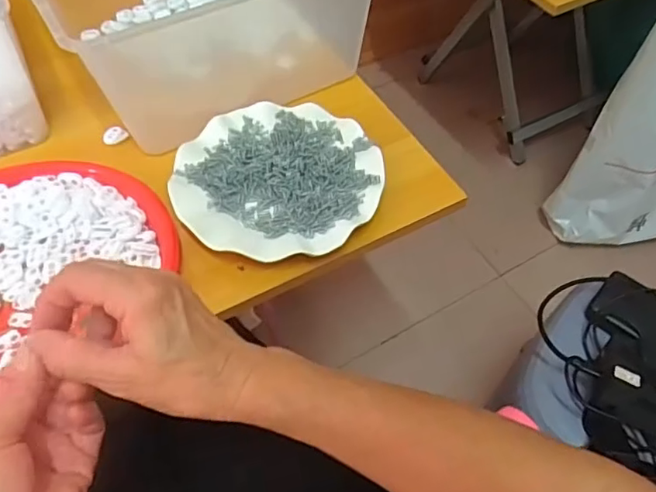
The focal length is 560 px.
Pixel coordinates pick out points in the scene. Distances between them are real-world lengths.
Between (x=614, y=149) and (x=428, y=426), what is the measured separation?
0.72 metres

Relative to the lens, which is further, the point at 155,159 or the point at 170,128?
the point at 170,128

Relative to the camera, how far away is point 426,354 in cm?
102.9

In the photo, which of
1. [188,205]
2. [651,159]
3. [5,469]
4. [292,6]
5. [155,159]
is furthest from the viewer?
[651,159]

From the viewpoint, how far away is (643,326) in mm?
606

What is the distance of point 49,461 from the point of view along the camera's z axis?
33.2 centimetres

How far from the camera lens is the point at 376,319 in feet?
3.61

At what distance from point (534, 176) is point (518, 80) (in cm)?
20.9

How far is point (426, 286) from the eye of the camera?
3.410 ft

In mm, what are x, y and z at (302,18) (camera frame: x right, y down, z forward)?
(-29, -259, 630)

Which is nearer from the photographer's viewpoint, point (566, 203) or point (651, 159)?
point (651, 159)

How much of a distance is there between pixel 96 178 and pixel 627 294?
22.65 inches

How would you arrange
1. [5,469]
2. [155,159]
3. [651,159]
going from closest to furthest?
[5,469]
[155,159]
[651,159]

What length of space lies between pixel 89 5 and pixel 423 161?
628 mm

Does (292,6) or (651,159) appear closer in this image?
(292,6)

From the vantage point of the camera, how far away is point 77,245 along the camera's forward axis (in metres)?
0.48

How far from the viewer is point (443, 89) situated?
120.1cm

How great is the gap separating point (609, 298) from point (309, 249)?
1.285 ft

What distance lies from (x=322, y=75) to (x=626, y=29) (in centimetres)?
67.2

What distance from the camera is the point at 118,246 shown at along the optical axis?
0.47 meters

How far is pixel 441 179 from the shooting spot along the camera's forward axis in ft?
1.68

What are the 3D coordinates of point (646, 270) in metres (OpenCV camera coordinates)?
(0.610, 0.048, 1.014)

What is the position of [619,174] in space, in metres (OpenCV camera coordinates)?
(0.477, -0.116, 0.864)
